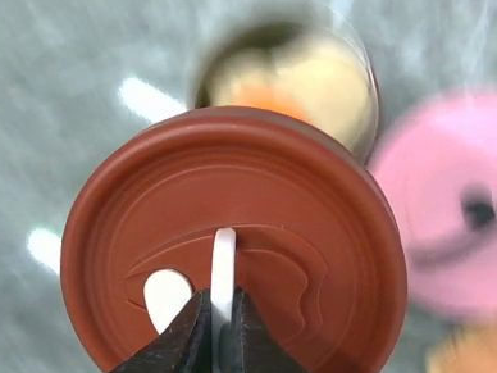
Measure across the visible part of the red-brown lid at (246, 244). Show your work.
Real size: about 10.7 cm
Endpoints: (64, 232), (402, 255)
Size in the image = sqrt((402 - 64)^2 + (255 - 232)^2) = 339 px
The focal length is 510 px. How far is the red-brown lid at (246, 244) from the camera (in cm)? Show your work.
Distance from the camera = focal length * real size / size in the image = 510 * 10.7 / 339 = 16.1 cm
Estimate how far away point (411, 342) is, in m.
0.356
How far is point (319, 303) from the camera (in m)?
0.157
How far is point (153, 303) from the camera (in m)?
0.165
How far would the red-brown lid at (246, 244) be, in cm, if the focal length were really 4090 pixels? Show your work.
Distance from the camera = focal length * real size / size in the image = 4090 * 10.7 / 339 = 129.1 cm
